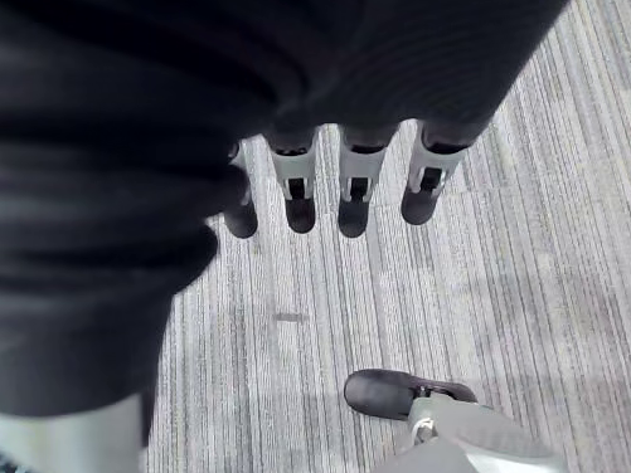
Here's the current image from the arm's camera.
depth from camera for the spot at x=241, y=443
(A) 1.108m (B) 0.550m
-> (B) 0.550m
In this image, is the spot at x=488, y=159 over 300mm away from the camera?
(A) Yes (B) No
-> (A) Yes
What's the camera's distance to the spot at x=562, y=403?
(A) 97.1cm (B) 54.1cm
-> (B) 54.1cm
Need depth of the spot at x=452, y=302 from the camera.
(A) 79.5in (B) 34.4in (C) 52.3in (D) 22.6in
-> (D) 22.6in
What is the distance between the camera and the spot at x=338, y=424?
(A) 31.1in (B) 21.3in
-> (B) 21.3in
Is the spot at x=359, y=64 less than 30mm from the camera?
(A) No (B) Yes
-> (A) No
